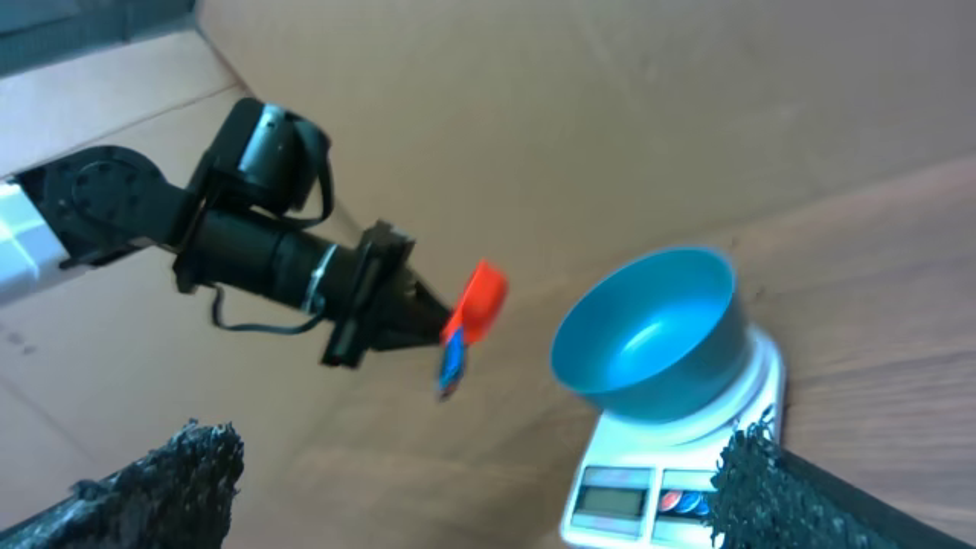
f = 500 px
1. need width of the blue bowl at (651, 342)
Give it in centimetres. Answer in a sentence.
The physical width of the blue bowl at (651, 342) comes out to 15.4 centimetres.
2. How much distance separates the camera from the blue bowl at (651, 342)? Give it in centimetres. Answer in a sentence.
Along the camera's viewing axis, the blue bowl at (651, 342) is 46.1 centimetres out.
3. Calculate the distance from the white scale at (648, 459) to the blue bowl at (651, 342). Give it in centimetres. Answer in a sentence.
Measured point to point, the white scale at (648, 459) and the blue bowl at (651, 342) are 11.5 centimetres apart.
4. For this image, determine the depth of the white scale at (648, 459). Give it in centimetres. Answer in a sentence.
In this image, the depth of the white scale at (648, 459) is roughly 38.4 centimetres.
